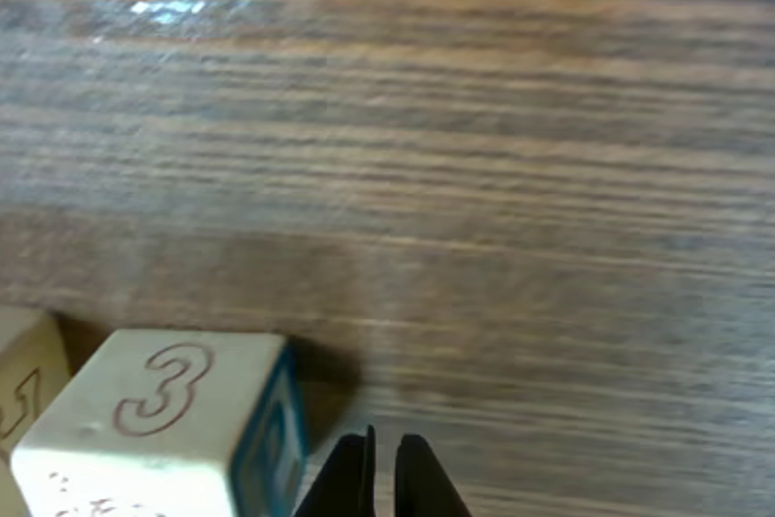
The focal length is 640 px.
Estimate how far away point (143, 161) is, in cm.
9.1
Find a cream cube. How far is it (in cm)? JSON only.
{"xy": [157, 461], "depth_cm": 8.1}
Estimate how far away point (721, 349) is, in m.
0.09
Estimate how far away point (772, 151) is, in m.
0.08
